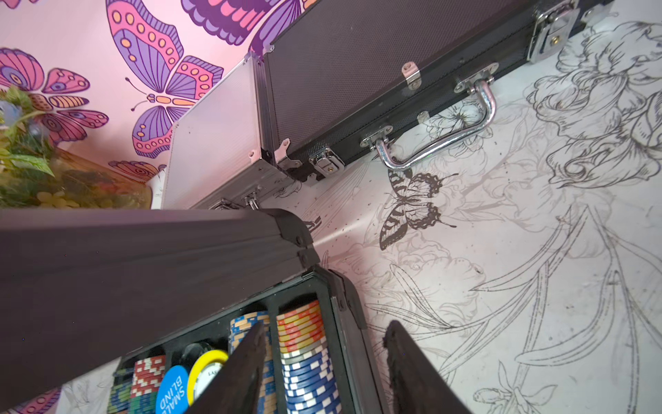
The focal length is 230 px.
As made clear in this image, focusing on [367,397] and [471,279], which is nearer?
[367,397]

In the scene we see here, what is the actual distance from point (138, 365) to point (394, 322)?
300 mm

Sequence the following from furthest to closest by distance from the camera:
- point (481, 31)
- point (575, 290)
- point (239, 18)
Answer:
point (239, 18)
point (481, 31)
point (575, 290)

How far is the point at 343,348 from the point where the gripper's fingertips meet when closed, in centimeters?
8.1

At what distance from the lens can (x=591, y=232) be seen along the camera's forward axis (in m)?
0.154

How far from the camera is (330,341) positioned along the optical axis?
169mm

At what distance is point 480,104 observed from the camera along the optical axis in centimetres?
21.7

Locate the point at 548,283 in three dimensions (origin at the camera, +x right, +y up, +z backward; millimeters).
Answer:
(151, -51, -157)

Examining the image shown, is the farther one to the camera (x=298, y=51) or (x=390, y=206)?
(x=298, y=51)

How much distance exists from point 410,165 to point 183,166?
1.076ft

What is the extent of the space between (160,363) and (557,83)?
0.455 meters

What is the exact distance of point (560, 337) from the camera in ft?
0.480

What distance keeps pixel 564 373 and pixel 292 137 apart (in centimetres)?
26.5

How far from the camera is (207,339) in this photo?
238mm

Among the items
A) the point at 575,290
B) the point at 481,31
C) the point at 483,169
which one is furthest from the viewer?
the point at 483,169

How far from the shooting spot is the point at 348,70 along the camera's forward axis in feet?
0.768

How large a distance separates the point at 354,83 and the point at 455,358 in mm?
230

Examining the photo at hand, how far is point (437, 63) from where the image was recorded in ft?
0.613

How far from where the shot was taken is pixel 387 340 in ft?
0.311

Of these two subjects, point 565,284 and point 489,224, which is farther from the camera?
point 489,224

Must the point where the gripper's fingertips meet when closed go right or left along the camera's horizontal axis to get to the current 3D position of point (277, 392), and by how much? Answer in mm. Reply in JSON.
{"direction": "left", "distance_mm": 36}

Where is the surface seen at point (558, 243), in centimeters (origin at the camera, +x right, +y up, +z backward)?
(16.2, -2.6, -16.0)

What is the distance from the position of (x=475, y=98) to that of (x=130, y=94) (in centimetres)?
55.9

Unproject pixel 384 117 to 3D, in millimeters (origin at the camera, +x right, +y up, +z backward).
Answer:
(57, 77, -223)

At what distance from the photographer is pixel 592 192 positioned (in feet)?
0.523

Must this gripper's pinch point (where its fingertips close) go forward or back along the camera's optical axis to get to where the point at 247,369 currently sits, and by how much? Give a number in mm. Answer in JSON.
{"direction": "back", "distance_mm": 21}

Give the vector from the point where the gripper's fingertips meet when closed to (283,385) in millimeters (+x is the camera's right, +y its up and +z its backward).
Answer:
(-32, -77, -79)
